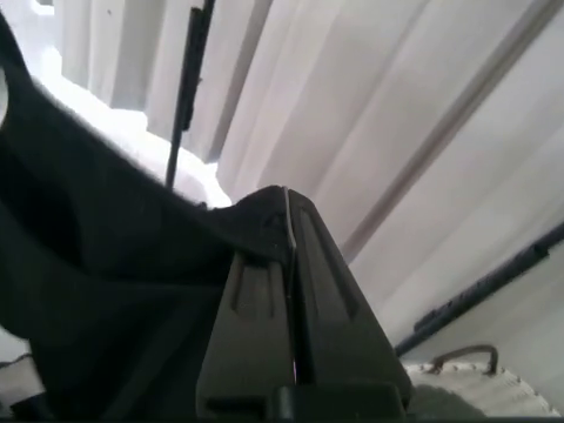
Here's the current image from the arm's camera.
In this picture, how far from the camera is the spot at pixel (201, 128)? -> 139.2 centimeters.
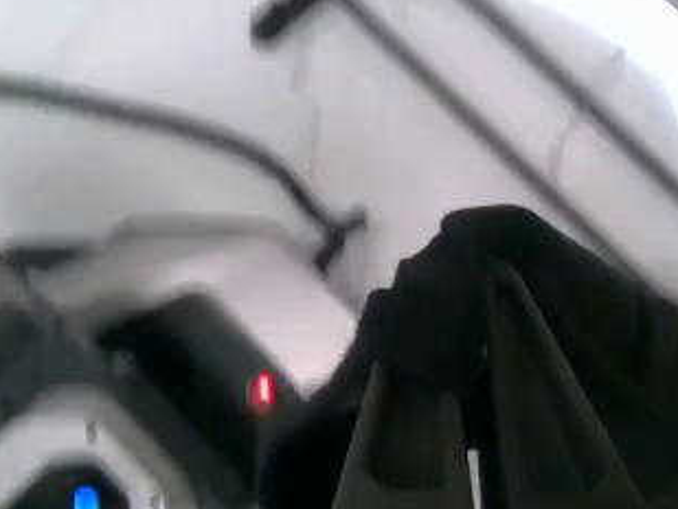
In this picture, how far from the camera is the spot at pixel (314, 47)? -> 106.7 centimeters.
